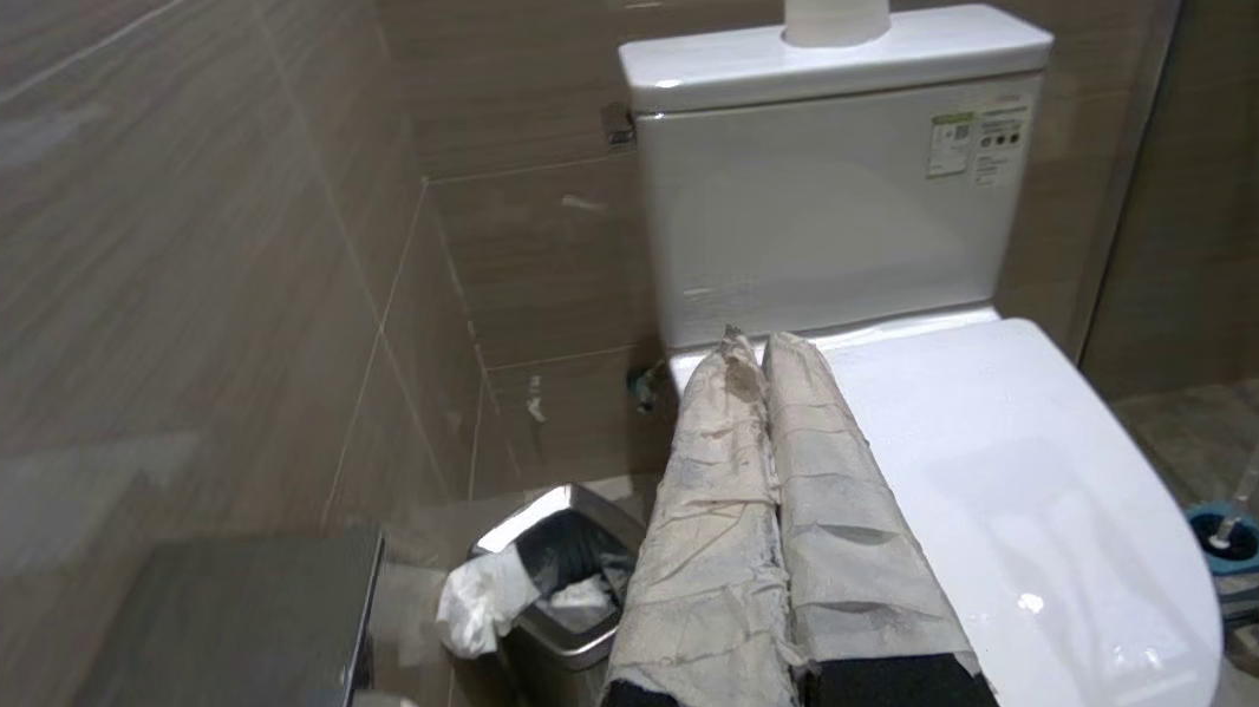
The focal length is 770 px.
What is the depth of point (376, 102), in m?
0.810
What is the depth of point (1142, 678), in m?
0.539
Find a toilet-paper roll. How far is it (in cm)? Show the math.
Pixel: (822, 5)
Opposite edges: (785, 9), (888, 9)
Span in the image = 888 − 785 = 103 px
Actual span ≈ 10.6 cm
Distance = focal length × actual span ÷ span in the image = 770 × 10.6 ÷ 103 = 79.2 cm
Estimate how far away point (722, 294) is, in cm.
86.8
